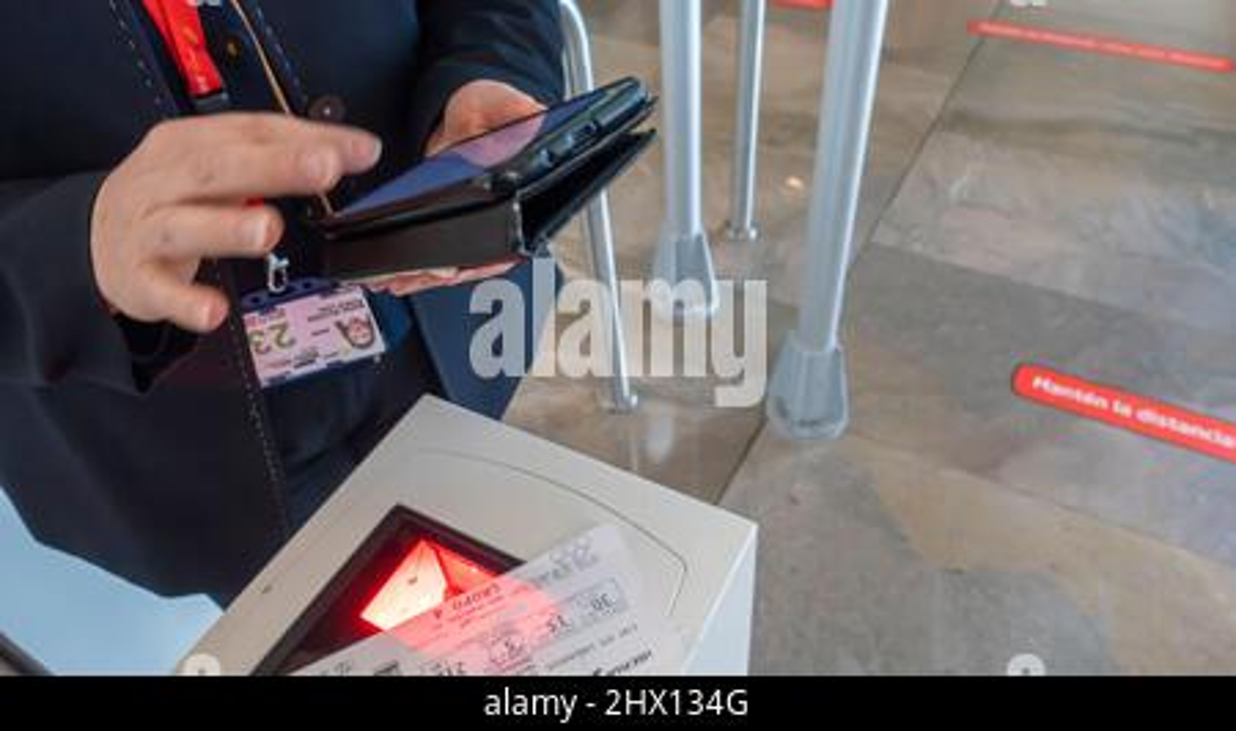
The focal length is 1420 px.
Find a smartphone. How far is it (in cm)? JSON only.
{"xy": [493, 163], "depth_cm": 65.7}
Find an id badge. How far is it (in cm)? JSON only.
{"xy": [311, 331], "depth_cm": 81.6}
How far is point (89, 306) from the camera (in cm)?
65.9
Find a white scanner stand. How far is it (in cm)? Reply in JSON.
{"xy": [487, 531], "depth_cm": 67.9}
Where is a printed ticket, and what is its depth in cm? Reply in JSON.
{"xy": [531, 625], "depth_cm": 63.6}
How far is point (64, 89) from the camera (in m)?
0.712
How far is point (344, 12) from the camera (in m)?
0.801
